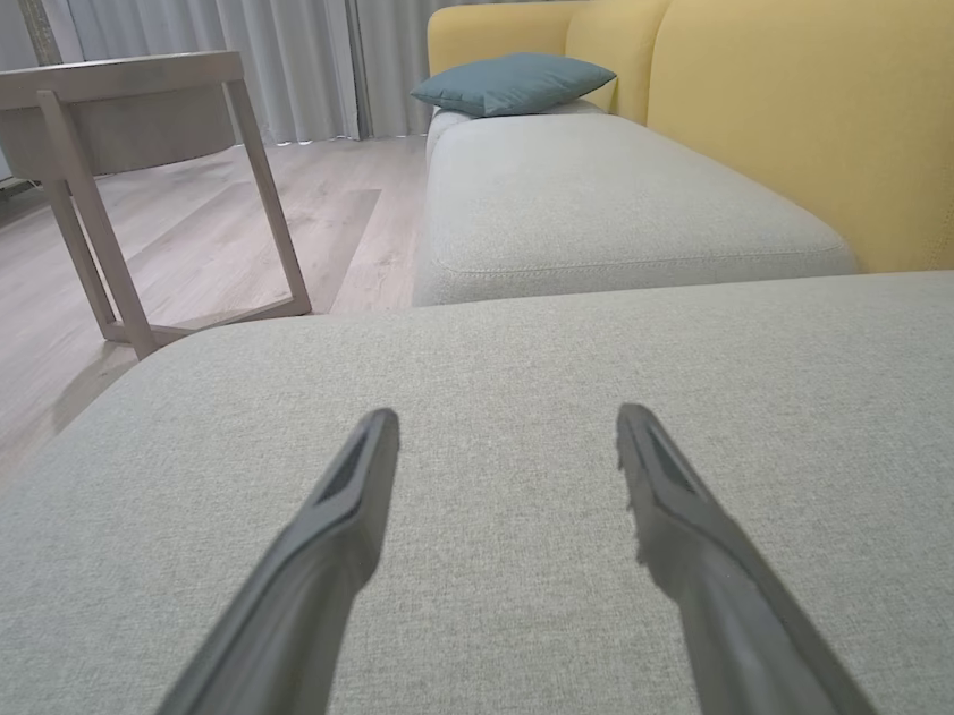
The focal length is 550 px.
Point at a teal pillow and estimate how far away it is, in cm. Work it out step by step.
Location: (517, 83)
Edges: (418, 98), (609, 71)
Span in the image = √((609 - 418)² + (98 - 71)²) = 193 px
Real span ≈ 61.1 cm
Depth = focal length × real span / span in the image = 550 × 61.1 / 193 = 174.1 cm
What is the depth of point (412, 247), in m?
1.717
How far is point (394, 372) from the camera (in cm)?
37.9
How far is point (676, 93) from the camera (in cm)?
134.2
